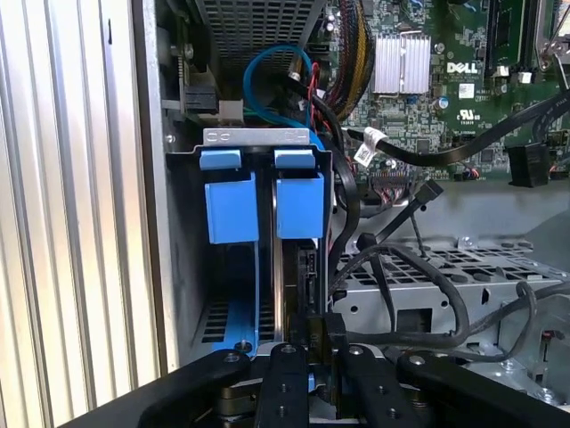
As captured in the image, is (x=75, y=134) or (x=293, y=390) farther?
(x=75, y=134)

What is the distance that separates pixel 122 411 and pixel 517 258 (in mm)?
303

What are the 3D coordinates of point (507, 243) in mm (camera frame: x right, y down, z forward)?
(206, 24, 325)

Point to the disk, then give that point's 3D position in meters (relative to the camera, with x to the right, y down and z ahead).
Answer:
(282, 268), at (-0.001, 0.023, 0.162)

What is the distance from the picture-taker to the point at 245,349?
192 mm

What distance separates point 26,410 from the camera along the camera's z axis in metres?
0.311

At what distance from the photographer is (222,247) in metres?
0.291

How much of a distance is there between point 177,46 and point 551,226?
28.2 cm

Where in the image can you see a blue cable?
(268,67)

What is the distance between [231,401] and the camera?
0.343 feet

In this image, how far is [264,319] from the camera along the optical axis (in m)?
0.203

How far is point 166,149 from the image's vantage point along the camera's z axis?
136 mm

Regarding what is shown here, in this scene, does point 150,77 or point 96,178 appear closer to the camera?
point 150,77

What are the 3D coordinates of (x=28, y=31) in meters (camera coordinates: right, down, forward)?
(-0.197, -0.142, 0.267)

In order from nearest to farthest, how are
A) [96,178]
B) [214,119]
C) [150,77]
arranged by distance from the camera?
1. [150,77]
2. [214,119]
3. [96,178]

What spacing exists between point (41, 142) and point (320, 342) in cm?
27.3

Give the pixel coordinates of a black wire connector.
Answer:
[327, 334]

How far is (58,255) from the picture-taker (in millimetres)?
294

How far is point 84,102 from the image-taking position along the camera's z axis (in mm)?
279

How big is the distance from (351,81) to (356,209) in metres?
0.081
